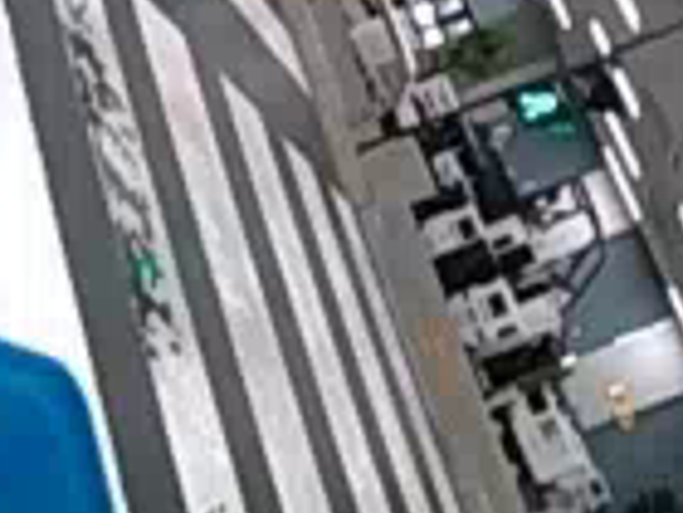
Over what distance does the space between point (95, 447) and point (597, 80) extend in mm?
7752

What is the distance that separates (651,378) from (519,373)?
1113mm

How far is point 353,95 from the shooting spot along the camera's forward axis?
24.834 feet

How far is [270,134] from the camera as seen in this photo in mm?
5314

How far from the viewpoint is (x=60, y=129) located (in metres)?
2.81

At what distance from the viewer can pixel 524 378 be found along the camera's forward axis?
887.6 cm

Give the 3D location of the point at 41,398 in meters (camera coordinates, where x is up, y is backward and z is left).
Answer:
(-0.057, -0.440, 0.122)

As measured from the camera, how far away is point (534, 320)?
874.4 cm

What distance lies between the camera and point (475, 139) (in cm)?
817.0

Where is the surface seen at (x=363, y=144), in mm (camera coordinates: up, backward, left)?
(801, -7421, -156)

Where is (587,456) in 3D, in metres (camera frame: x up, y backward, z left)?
(-1.665, -9.083, -2.078)

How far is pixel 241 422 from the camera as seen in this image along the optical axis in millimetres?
3273

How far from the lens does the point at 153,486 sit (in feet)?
8.36

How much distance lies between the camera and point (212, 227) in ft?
12.27
